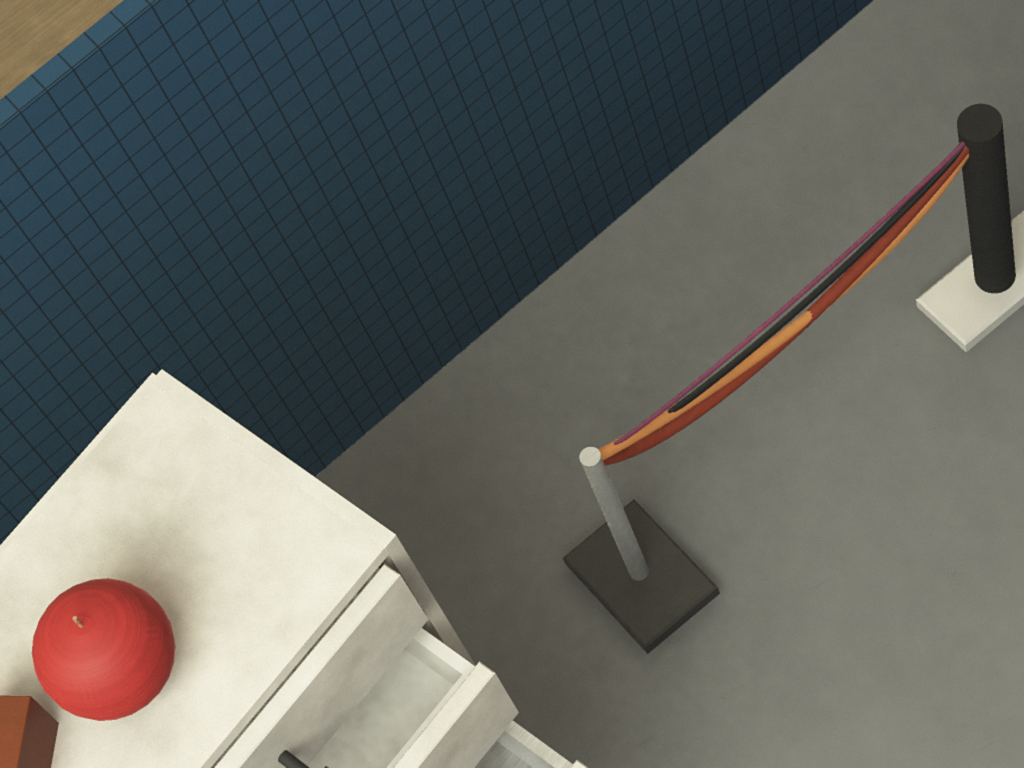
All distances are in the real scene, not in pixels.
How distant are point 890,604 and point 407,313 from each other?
2.249 feet

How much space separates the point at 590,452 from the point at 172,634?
1.218ft

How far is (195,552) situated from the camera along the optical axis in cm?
151.2

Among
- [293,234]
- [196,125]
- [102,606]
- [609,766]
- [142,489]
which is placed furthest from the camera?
[293,234]

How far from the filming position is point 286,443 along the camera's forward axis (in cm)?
241.3

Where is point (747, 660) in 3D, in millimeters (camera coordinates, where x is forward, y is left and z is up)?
(1863, -163, -192)

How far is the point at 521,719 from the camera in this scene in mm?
1878

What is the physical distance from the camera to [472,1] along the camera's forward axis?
2.16m

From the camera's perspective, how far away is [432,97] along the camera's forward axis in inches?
87.12

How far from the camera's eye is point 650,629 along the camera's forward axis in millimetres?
1872

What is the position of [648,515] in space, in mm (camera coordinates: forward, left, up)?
(1913, -97, -94)

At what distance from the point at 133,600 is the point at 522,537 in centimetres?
54.5

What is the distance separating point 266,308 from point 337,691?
790 mm

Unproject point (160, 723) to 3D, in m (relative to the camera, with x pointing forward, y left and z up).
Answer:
(1.469, 0.192, -0.186)

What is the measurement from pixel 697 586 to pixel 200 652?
49.8cm

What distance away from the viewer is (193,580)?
4.935 feet

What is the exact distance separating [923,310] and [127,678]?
2.481ft

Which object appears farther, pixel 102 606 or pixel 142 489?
pixel 142 489

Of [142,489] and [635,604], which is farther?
[635,604]

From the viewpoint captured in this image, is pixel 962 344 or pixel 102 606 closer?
pixel 102 606

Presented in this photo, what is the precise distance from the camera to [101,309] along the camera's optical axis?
2.10 m

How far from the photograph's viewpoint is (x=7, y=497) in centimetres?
218.5

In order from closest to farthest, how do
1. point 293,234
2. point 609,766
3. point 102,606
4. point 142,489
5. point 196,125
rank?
point 102,606 < point 142,489 < point 609,766 < point 196,125 < point 293,234
